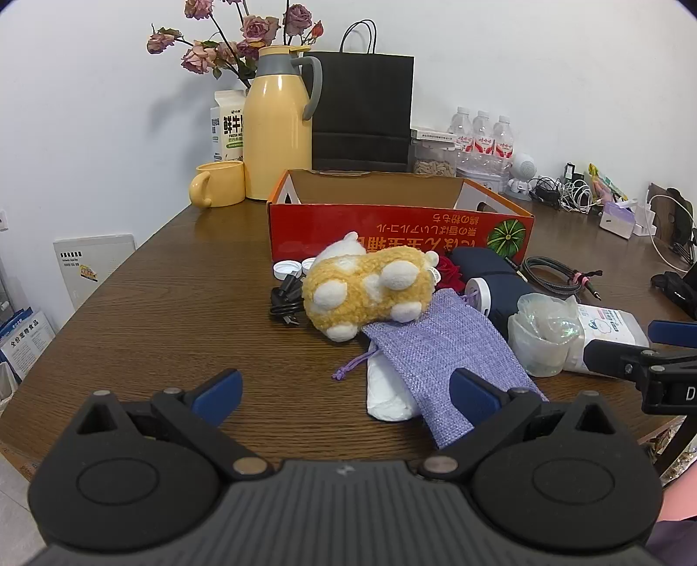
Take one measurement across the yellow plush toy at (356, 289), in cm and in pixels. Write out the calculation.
Real size: about 9.2 cm
Opposite edges: (306, 277), (427, 306)
Apparent size = sqrt((427 - 306)^2 + (306 - 277)^2) = 124 px
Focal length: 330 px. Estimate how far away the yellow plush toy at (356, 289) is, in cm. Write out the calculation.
Depth = focal length * real size / apparent size = 330 * 9.2 / 124 = 24.5 cm
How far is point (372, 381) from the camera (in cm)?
21.3
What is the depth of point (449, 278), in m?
0.298
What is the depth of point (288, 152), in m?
0.568
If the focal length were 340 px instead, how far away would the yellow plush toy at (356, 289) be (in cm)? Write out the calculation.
Depth = focal length * real size / apparent size = 340 * 9.2 / 124 = 25.2 cm
